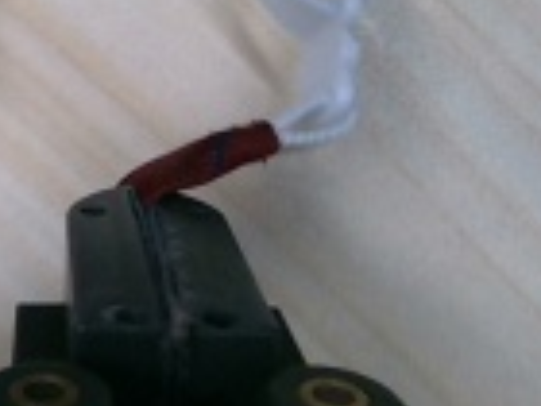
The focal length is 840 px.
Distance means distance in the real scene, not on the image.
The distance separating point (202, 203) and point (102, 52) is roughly 0.028 m.
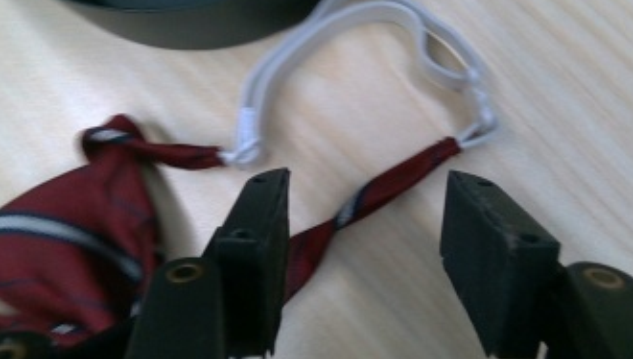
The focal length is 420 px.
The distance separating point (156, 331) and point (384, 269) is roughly 0.082 m.
